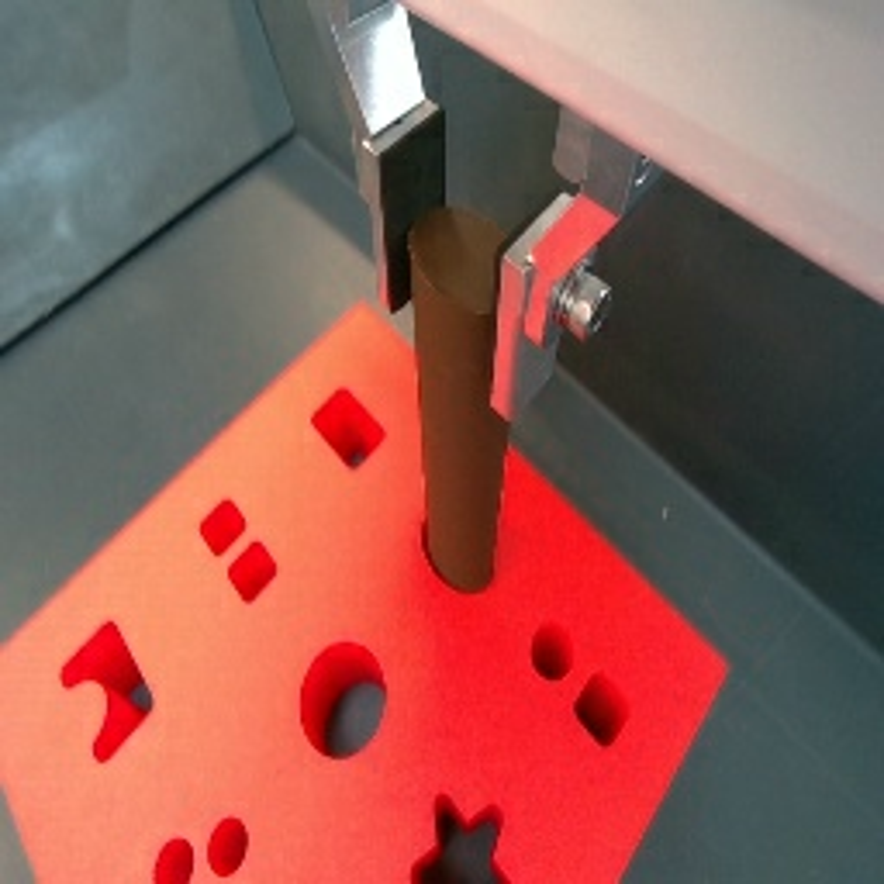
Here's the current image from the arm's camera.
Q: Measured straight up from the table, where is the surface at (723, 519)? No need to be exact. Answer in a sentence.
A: Relative to the table, the height of the surface at (723, 519) is 0.00 meters.
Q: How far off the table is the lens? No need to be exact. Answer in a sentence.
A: The camera is 0.28 meters above the table.
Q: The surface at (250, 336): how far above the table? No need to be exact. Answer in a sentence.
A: Measured up from the table, the surface at (250, 336) is at 0.00 meters.
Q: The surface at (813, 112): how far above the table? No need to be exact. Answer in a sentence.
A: The surface at (813, 112) is 0.24 meters above the table.
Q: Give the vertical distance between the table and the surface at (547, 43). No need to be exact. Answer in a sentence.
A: Relative to the table, the height of the surface at (547, 43) is 0.24 meters.
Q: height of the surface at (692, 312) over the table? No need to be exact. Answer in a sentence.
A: Measured up from the table, the surface at (692, 312) is at 0.07 meters.
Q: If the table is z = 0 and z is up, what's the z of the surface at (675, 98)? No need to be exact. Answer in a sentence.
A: Relative to the table, the height of the surface at (675, 98) is 0.24 meters.
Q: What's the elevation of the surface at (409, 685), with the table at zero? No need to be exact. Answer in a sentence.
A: The surface at (409, 685) is 0.05 meters above the table.
